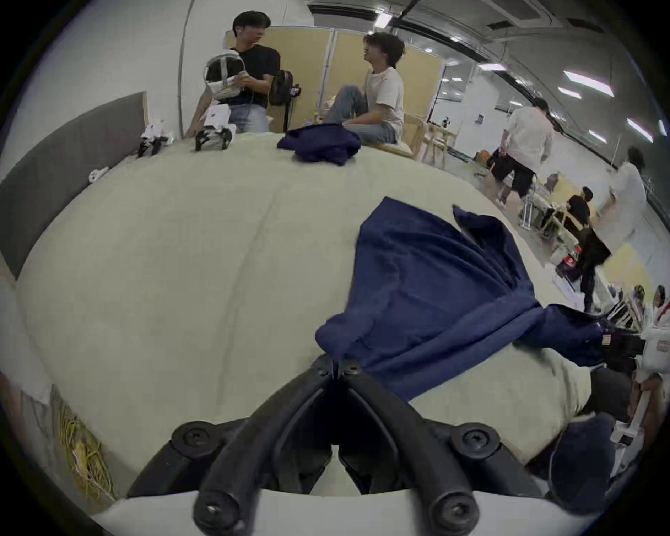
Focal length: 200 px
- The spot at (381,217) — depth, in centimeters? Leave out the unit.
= 39.2
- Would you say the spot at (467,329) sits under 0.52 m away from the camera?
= Yep.
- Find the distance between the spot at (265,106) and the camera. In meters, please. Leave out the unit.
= 1.011
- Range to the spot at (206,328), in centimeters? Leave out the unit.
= 19.2
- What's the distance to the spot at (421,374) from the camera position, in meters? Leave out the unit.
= 0.178
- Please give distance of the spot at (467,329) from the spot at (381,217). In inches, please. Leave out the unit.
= 10.4
